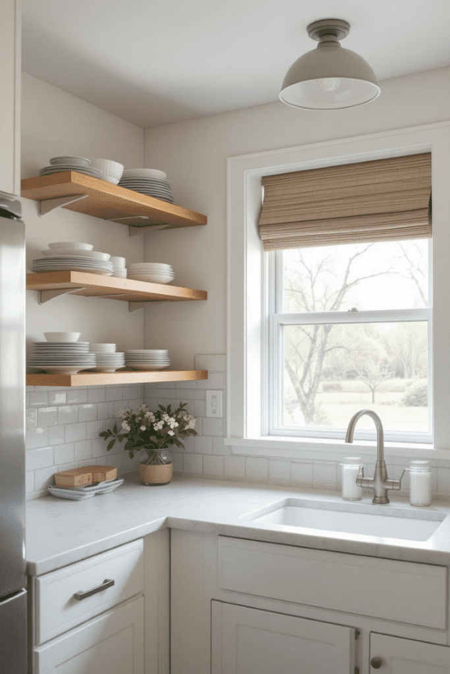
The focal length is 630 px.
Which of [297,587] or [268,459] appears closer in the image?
[297,587]

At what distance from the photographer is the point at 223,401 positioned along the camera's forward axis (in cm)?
304

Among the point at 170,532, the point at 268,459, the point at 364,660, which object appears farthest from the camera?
the point at 268,459

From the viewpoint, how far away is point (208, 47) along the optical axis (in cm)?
242

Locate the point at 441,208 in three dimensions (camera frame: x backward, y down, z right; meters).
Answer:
(-2.55, -0.52, 0.87)

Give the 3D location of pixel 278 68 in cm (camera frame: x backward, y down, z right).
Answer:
(-259, -110, 22)

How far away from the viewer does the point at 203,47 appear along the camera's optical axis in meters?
2.42

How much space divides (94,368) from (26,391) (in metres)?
0.28

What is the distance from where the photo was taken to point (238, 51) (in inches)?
96.7

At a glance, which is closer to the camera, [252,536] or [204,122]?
[252,536]

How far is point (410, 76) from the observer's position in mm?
2641

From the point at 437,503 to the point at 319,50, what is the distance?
174cm

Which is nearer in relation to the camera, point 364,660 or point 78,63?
point 364,660

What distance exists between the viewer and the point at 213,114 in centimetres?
309

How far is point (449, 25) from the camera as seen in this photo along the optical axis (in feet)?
7.37

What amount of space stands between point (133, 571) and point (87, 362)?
0.78 metres

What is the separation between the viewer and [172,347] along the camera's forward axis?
10.4 ft

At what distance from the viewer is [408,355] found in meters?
2.78

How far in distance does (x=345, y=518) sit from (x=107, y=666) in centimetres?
106

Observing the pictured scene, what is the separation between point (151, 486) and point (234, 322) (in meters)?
0.85

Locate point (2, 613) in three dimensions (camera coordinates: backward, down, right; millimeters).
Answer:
(-1670, 732, -586)

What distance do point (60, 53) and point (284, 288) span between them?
55.8 inches

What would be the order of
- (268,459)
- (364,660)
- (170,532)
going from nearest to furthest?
(364,660)
(170,532)
(268,459)
